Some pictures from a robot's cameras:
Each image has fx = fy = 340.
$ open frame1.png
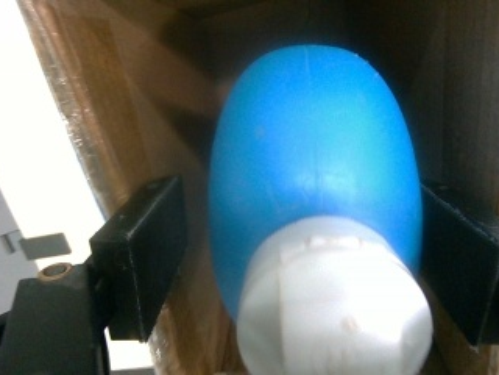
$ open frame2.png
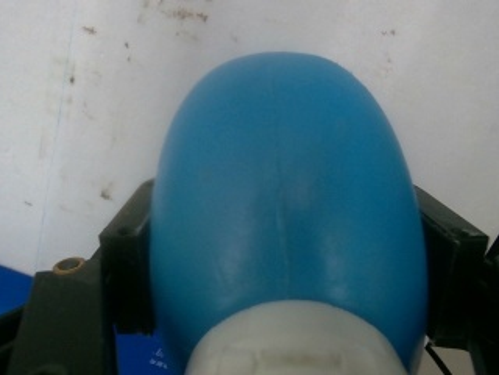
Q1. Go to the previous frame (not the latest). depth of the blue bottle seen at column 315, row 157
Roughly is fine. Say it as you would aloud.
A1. seven centimetres

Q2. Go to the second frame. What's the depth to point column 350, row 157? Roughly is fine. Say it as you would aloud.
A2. seven centimetres

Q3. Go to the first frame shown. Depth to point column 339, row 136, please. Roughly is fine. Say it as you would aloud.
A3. seven centimetres

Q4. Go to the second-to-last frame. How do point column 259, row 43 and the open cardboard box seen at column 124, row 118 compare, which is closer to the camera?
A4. the open cardboard box seen at column 124, row 118

